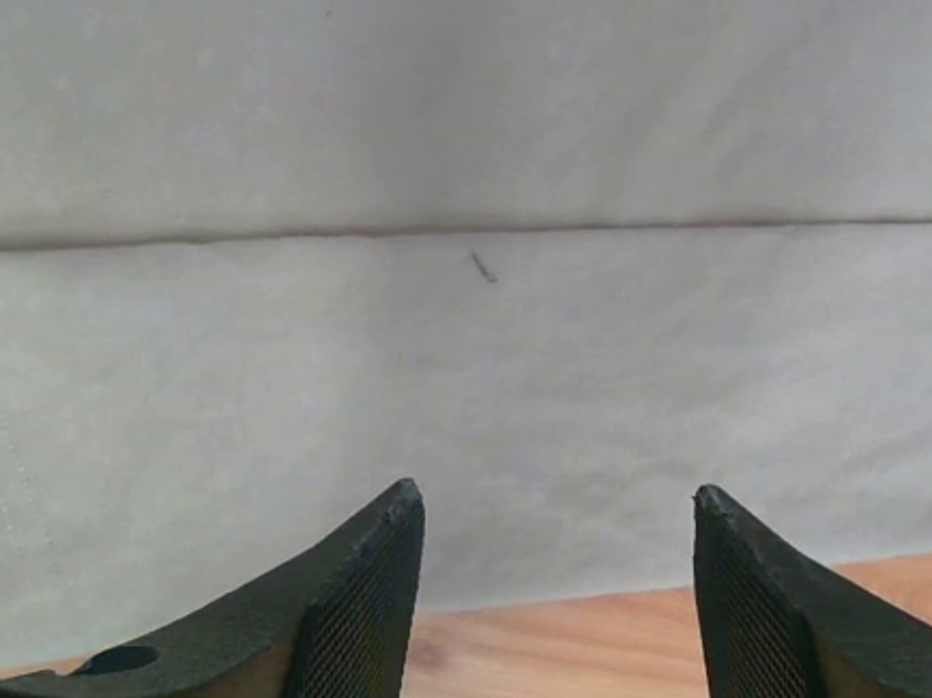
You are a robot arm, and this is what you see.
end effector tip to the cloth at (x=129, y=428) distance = 13 cm
